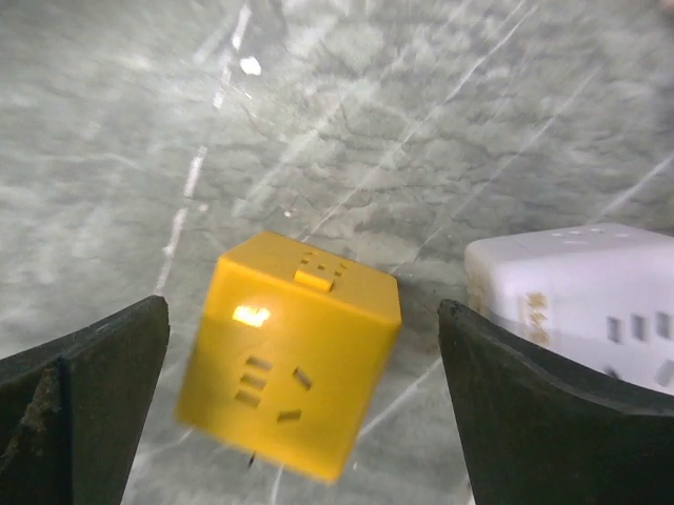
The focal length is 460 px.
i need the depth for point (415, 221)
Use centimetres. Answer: approx. 18.6 centimetres
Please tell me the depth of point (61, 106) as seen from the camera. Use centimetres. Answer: approx. 19.0 centimetres
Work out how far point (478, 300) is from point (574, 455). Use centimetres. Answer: approx. 8.7 centimetres
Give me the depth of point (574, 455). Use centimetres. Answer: approx. 7.0 centimetres
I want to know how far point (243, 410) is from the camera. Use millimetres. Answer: approx. 141 millimetres
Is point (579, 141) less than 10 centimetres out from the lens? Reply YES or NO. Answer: NO
